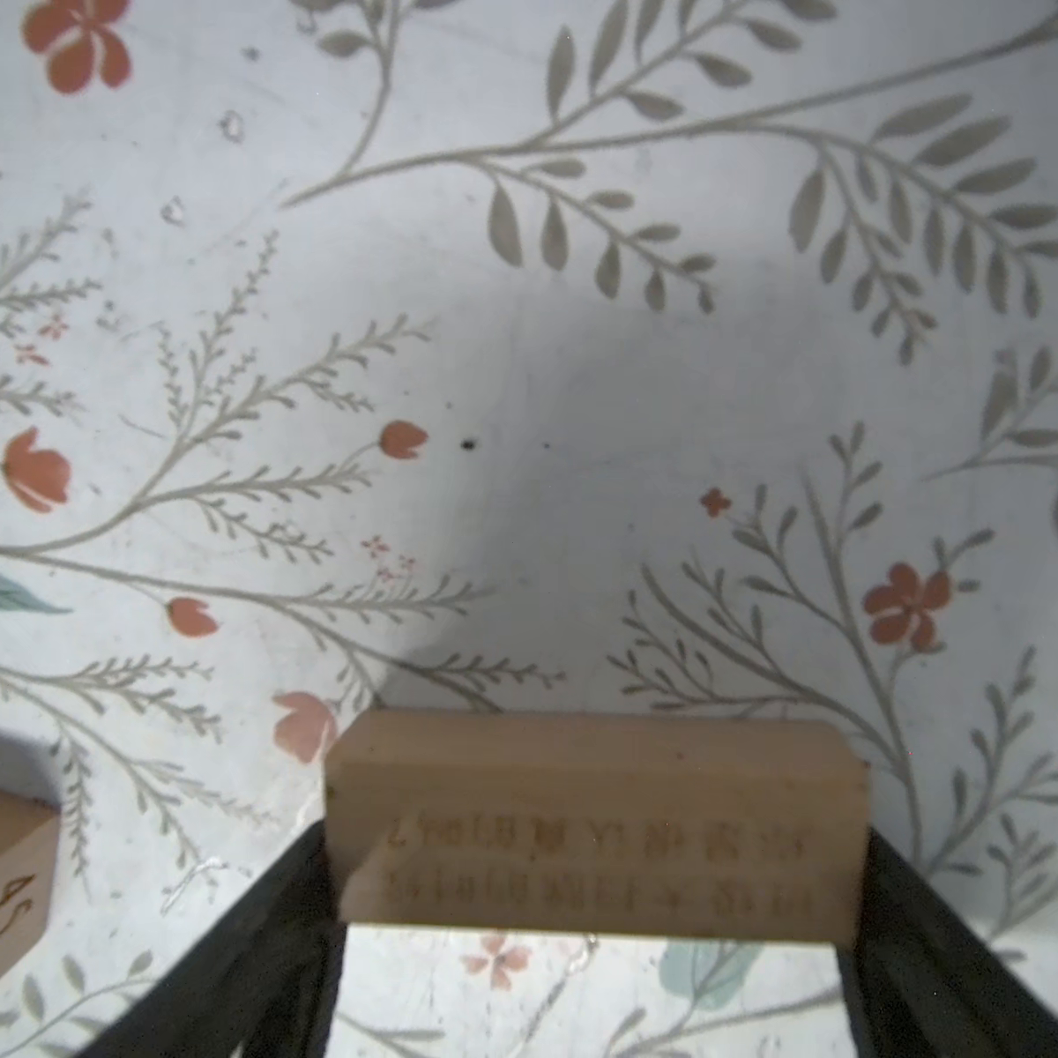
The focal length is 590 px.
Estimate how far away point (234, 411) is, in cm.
9.0
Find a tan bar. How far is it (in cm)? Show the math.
Position in the image: (585, 824)
Edges: (327, 810), (866, 835)
Span in pixels = √((866 − 327)² + (835 − 810)²) = 540 px
Actual span ≈ 7.4 cm
Distance = focal length × actual span / span in pixels = 590 × 7.4 / 540 = 8.1 cm
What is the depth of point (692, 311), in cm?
8.5
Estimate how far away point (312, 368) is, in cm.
8.9
